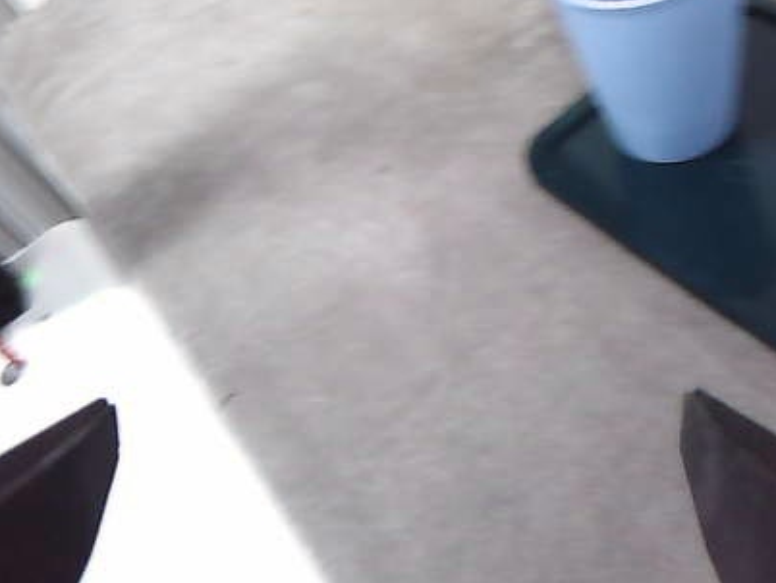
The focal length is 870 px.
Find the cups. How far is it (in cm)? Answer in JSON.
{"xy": [655, 14], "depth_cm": 34.3}
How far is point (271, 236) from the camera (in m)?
0.50
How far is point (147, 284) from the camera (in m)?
0.51
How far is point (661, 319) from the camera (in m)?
0.38
